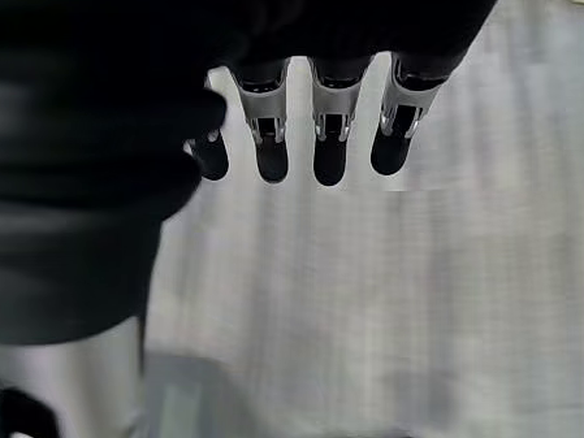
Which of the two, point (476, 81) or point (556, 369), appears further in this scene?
point (476, 81)

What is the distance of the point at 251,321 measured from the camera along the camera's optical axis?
62.0cm

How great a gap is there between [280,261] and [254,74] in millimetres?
533

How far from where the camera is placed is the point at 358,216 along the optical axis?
0.660 m

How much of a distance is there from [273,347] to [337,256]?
0.173 meters

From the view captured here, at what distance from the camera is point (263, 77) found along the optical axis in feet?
0.430

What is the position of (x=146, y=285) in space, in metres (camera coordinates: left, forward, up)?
(0.028, 0.078, -0.013)

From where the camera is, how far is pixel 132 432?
0.470ft

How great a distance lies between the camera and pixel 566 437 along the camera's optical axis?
0.510 metres

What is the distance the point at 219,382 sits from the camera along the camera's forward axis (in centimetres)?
59.2

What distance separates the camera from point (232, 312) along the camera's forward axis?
2.065 ft

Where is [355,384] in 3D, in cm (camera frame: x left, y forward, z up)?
(-9.2, 56.7, -23.9)

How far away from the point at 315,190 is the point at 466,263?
0.262 metres

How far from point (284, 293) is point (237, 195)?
0.620 feet

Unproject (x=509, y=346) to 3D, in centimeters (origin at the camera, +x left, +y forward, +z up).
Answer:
(-30.8, 56.0, -18.0)

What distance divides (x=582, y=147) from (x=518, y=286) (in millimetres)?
248

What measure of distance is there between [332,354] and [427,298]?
6.48 inches

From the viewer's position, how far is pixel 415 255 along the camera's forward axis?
2.051ft

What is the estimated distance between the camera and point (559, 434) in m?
0.512
